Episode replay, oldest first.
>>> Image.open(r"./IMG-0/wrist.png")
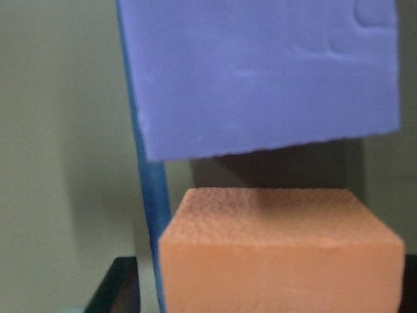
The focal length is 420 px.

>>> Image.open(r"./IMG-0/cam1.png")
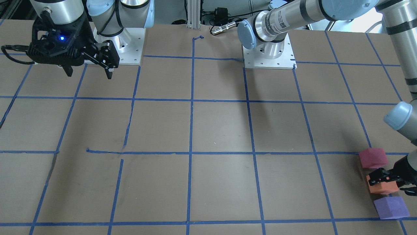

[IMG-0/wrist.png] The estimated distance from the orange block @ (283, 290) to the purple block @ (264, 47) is 2 inches.
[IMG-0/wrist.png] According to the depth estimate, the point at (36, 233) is 7 inches from the camera.
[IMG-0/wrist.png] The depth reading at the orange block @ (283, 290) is 4 inches.
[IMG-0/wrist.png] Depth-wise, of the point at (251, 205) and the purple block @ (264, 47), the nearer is the purple block @ (264, 47).
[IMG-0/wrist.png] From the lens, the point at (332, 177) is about 6 inches away.
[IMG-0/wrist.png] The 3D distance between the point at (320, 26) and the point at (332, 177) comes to 3 inches.
